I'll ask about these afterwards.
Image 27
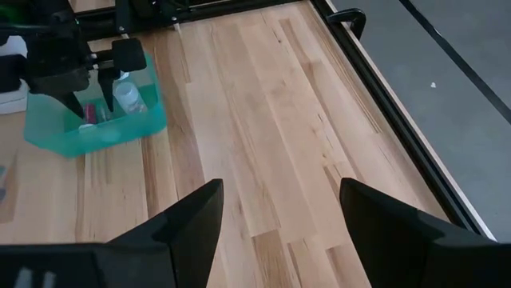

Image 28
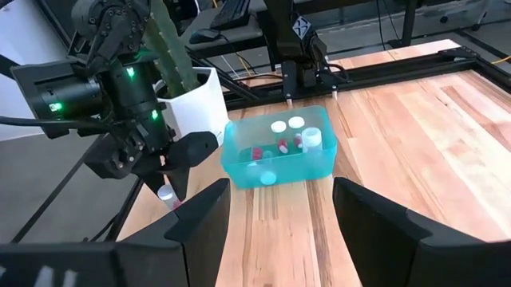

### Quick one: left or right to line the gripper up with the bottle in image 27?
Left

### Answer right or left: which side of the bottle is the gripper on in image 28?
Right

